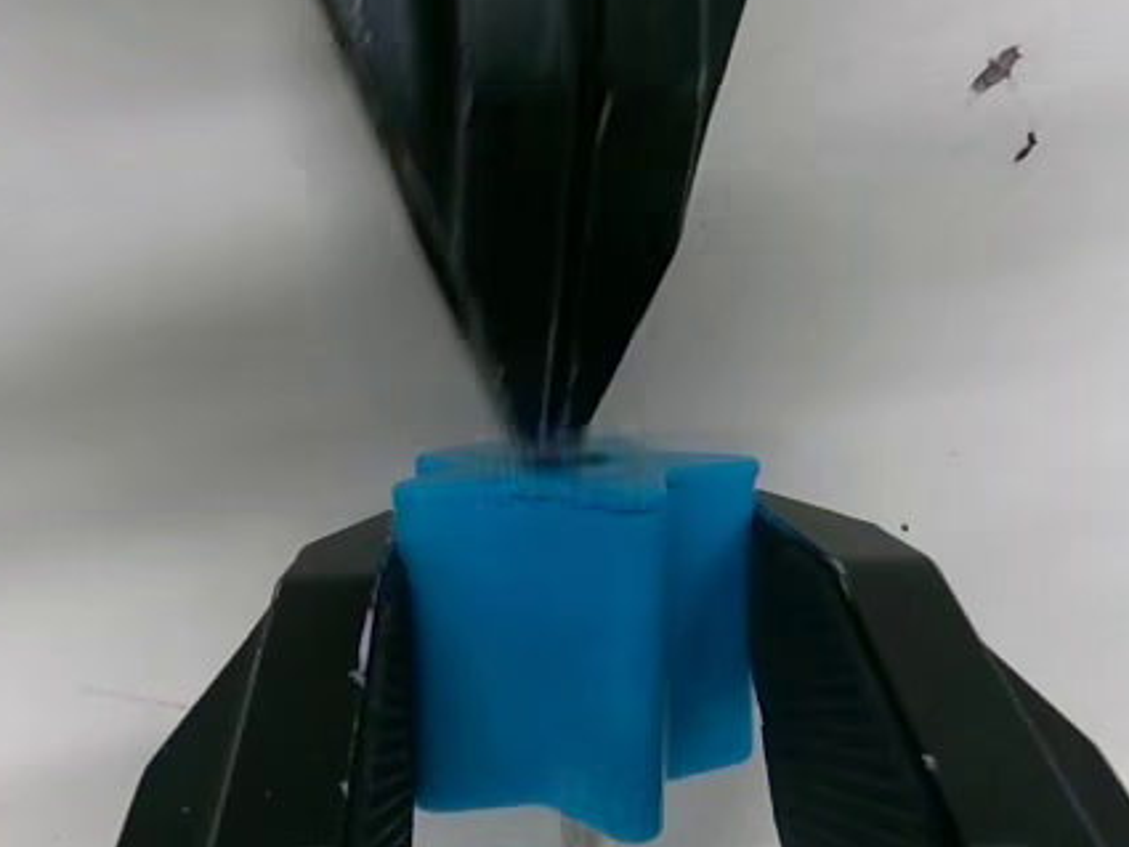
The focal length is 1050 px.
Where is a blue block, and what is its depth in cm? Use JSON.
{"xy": [572, 641], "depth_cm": 8.2}
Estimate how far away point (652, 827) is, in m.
0.082
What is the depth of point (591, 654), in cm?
8.2
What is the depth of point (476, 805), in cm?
8.6
